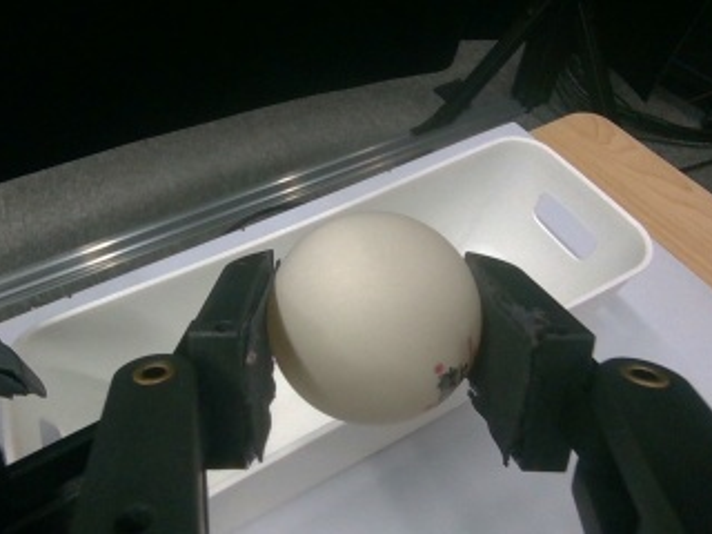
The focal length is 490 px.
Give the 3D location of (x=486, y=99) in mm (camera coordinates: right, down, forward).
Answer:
(388, -505, 1480)

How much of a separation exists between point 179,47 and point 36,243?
0.600 metres

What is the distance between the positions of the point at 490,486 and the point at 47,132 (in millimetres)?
1165

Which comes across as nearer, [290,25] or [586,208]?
[586,208]

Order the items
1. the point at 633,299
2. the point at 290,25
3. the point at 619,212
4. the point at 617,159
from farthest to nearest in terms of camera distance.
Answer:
the point at 290,25, the point at 617,159, the point at 633,299, the point at 619,212

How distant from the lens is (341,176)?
51.22 inches

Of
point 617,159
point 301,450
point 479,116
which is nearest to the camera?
point 301,450

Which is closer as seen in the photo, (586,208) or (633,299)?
(586,208)

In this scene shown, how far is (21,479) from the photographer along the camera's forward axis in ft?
0.190

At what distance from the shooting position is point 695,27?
4.129ft

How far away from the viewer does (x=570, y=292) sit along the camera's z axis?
0.884 feet

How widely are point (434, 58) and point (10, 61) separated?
3.352 feet

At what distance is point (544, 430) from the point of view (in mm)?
76

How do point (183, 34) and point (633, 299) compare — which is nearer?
point (633, 299)

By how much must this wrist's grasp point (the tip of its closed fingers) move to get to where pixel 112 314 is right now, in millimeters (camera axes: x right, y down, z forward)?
(-110, 15, 97)

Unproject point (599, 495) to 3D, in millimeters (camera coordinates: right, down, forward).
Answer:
(31, 30, 65)

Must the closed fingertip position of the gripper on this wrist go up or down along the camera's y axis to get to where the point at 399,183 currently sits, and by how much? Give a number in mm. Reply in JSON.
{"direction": "up", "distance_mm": 48}

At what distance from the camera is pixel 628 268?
22.8 cm

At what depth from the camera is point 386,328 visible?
0.075m

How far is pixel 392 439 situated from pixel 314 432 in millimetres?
91

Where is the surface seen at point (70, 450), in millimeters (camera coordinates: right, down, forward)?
(-38, 25, 62)

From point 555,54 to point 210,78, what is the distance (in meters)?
0.926

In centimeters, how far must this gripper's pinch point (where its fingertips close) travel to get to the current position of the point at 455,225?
20.6

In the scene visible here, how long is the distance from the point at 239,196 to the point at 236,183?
1.99 inches

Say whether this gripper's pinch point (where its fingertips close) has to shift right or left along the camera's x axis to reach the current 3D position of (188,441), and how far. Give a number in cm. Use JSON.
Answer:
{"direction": "left", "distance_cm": 1.9}

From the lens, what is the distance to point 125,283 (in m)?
0.323

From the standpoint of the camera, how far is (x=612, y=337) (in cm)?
30.7
